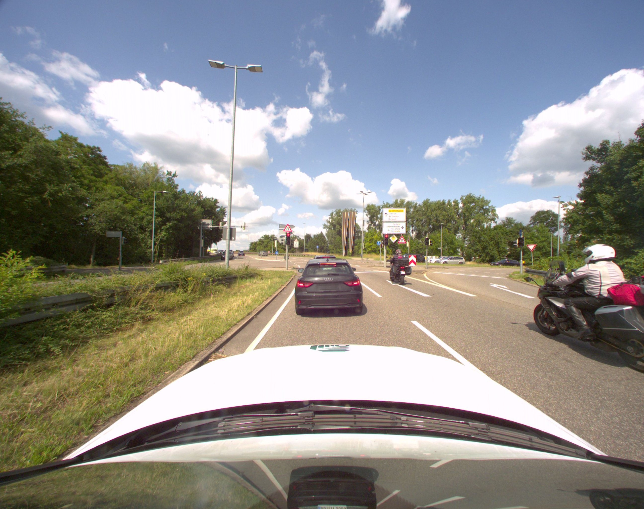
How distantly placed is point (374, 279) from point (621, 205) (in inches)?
764

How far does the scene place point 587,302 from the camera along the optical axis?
3.61m

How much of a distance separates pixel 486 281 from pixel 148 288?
15380mm

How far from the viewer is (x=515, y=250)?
7728cm

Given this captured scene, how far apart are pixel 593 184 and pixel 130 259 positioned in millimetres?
44992

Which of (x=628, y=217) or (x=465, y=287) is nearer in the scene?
(x=465, y=287)

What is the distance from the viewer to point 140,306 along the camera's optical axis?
4.73m

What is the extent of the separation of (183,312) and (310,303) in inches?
111

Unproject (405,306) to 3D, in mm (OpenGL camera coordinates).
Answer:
(2254, -1496, -6868)

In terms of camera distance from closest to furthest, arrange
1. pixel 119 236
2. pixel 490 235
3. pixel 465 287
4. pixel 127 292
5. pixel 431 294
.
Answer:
1. pixel 127 292
2. pixel 431 294
3. pixel 465 287
4. pixel 119 236
5. pixel 490 235

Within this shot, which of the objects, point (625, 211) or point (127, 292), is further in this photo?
point (625, 211)

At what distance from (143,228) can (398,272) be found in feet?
137

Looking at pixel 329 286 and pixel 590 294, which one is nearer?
pixel 590 294

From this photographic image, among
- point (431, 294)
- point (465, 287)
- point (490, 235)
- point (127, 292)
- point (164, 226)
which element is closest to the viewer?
point (127, 292)

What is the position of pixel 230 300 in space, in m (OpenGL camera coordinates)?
(-2.84, -1.37, -7.11)

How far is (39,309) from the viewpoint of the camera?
11.2 ft

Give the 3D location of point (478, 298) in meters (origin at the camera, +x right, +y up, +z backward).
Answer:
(5.08, -1.50, -8.04)

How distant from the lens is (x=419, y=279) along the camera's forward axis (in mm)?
13642

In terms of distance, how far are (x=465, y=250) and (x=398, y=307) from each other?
278ft

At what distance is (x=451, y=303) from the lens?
734 centimetres

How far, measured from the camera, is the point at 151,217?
31508 millimetres

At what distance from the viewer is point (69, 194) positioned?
16340 millimetres

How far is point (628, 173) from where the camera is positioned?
16.2 metres
